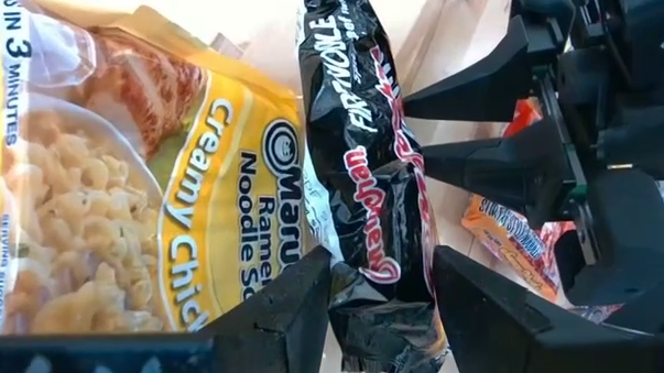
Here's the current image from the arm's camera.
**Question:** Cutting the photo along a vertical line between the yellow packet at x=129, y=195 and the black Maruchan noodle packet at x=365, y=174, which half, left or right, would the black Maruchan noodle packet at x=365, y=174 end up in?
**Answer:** right

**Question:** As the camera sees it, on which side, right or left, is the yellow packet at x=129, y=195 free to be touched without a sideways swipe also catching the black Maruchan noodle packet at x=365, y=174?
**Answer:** left

